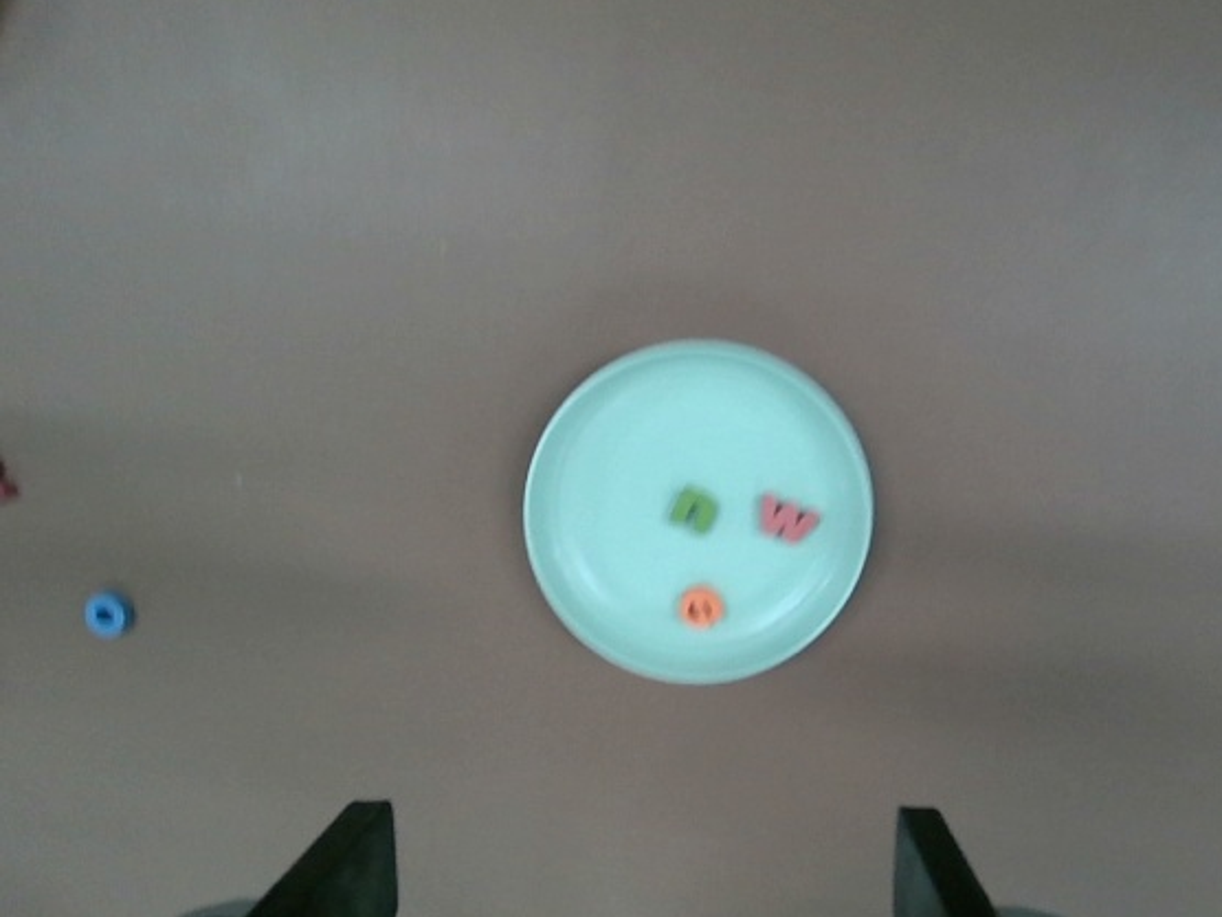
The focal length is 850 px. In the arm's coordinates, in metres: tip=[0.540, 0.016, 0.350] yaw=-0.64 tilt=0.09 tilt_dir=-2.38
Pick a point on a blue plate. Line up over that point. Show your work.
Blue plate: at (700, 495)
Where the gripper would land: (694, 495)
Offset right in the image ~ 0.003 m
Offset up in the image ~ 0.000 m
Image right, in the arm's axes = (cos(yaw), sin(yaw)) = (cos(-0.64), sin(-0.64)) = (0.802, -0.597)
Image up, in the arm's axes = (-sin(yaw), cos(yaw)) = (0.597, 0.802)
Move = offset right * image right + offset up * image up = 0.003 * (0.802, -0.597) + 0.000 * (0.597, 0.802) = (0.002, -0.002) m
Goal = tip + move = (0.540, 0.016) + (0.002, -0.002) = (0.542, 0.014) m
Length of the move = sqrt(0.002**2 + (-0.002)**2) = 0.003 m
Lined up before the move (within 0.02 m)? 0.003 < 0.02, so yes
